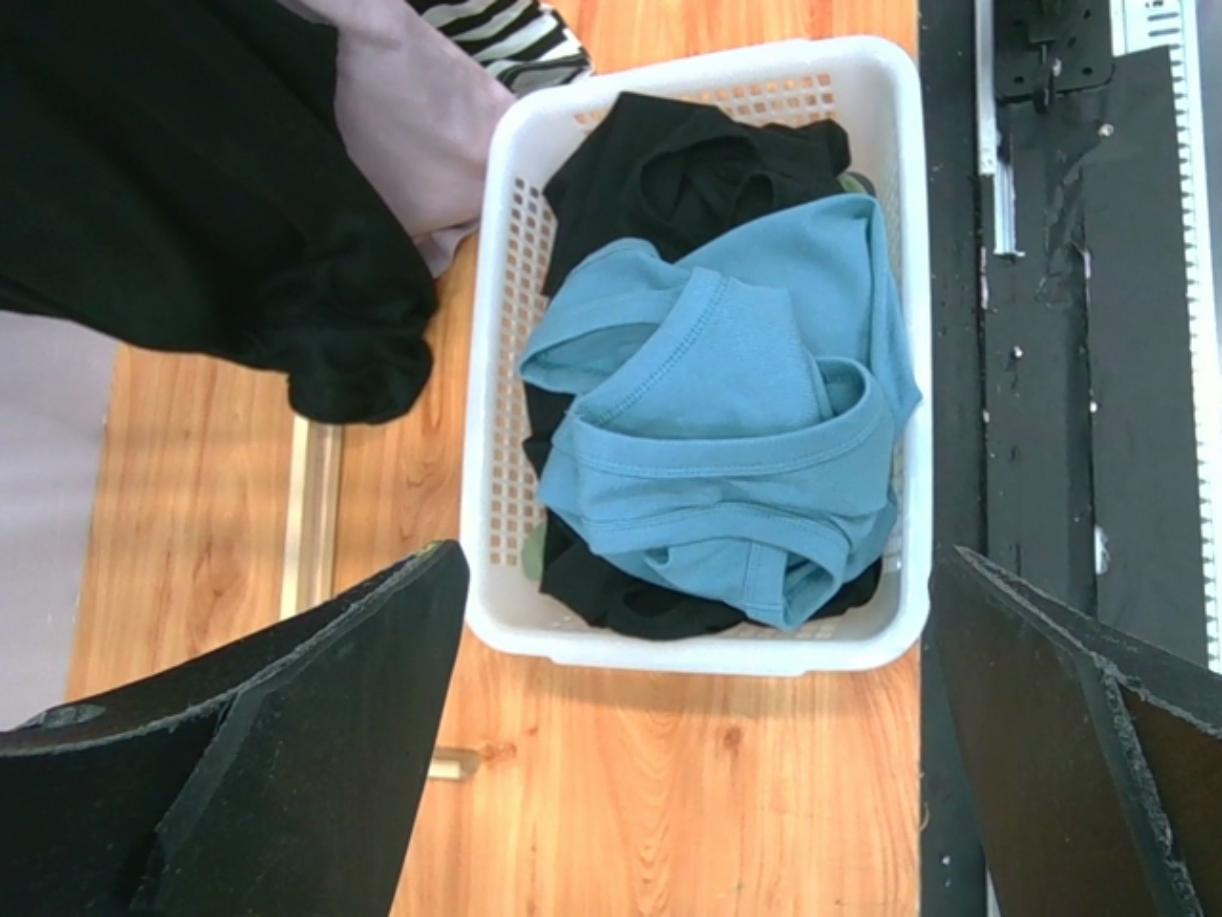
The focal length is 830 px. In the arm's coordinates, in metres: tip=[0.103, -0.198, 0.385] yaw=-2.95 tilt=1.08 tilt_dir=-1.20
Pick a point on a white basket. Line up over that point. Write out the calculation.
White basket: at (841, 77)
Spot straight below the gripper: (884, 598)
Error right in the picture ≈ -0.016 m
Error up in the picture ≈ 0.294 m
Picture right, in the arm's axes = (cos(yaw), sin(yaw)) = (cos(-2.95), sin(-2.95)) = (-0.982, -0.190)
Picture up, in the arm's axes = (-sin(yaw), cos(yaw)) = (0.190, -0.982)
Move = error right · picture right + error up · picture up = -0.016 · (-0.982, -0.190) + 0.294 · (0.190, -0.982) = (0.072, -0.286) m
New position = tip + move = (0.103, -0.198) + (0.072, -0.286) = (0.175, -0.484) m
Length of the move = √(0.072² + (-0.286)²) = 0.295 m
Lined up already (within 0.02 m)? 0.295 ≥ 0.02, so no
